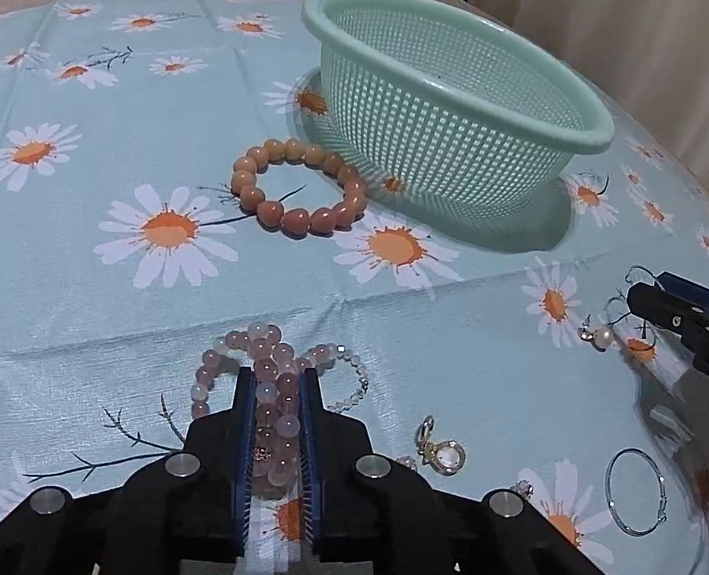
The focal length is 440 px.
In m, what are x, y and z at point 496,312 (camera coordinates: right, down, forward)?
(0.069, 0.012, 0.203)

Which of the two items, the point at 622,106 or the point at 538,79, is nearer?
the point at 538,79

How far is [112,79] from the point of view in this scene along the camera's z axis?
23.4cm

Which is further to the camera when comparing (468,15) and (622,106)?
(622,106)

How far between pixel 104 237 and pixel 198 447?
120 mm

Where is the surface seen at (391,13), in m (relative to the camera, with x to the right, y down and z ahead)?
(0.038, -0.211, 0.293)

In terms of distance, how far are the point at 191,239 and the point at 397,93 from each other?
4.41 inches

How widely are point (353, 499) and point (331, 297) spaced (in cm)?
11.0

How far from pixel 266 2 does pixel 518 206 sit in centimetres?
39.0

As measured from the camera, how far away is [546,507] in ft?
0.478

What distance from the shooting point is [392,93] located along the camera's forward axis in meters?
0.186

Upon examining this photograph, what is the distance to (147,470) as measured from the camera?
70mm

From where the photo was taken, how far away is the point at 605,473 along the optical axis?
6.38 inches

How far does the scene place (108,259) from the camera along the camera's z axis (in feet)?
0.509

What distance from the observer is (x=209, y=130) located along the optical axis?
225mm

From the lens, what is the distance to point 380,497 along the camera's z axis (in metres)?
0.072

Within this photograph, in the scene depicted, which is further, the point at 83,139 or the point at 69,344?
the point at 83,139
